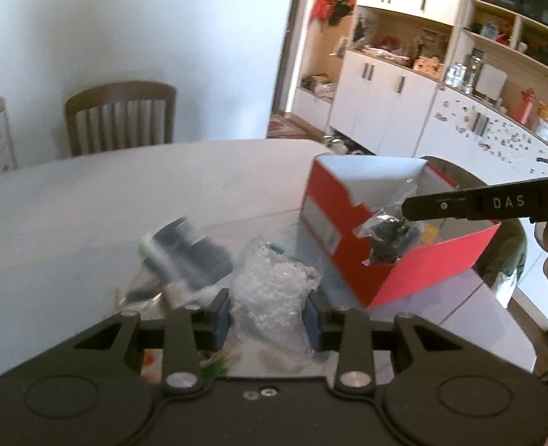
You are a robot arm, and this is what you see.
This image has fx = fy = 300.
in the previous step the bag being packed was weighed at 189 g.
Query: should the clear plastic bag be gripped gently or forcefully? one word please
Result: gently
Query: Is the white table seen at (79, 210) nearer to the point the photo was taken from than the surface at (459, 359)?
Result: No
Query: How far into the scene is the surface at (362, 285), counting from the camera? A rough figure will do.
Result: 34 centimetres
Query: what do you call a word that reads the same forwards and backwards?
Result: a palindrome
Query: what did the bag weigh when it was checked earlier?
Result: 189 g
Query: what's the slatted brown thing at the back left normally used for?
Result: it's a chair, so it's for sitting on.
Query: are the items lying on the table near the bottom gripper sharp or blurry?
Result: they're quite blurry, with soft edges and smeared highlights.
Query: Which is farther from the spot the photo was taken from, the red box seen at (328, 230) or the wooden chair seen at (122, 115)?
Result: The wooden chair
